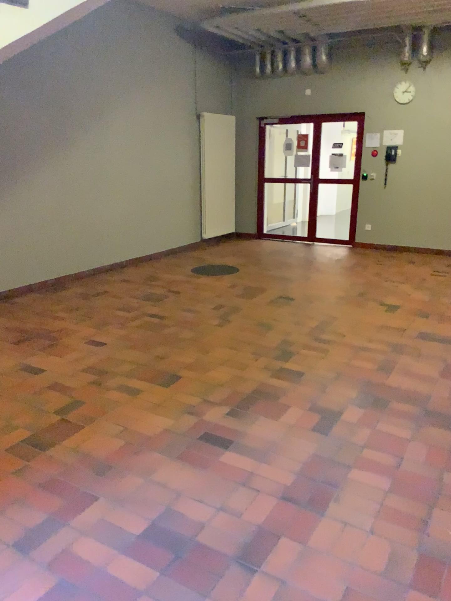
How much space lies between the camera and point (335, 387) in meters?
3.36

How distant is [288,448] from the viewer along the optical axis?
2664 mm

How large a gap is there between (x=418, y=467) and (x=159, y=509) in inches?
51.0

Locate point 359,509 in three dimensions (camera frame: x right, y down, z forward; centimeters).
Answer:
(60, 95, 220)

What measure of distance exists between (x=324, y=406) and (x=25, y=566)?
1869 mm

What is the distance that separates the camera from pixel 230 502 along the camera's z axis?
2242 millimetres

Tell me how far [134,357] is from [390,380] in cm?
189

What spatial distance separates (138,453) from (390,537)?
1.28 m

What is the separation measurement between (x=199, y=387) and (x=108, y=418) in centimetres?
67

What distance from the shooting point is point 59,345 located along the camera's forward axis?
4078 mm

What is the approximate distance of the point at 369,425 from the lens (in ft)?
9.48

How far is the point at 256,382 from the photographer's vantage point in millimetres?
3438

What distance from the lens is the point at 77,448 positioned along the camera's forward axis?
8.69 feet

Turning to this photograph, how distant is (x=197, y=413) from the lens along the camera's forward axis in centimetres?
302

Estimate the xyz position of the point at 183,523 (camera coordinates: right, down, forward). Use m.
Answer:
(-0.18, 0.97, 2.11)

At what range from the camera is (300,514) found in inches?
85.4

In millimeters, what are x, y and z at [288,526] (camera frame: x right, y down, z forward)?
(272, 979, 2102)

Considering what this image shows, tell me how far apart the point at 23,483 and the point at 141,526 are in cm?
66
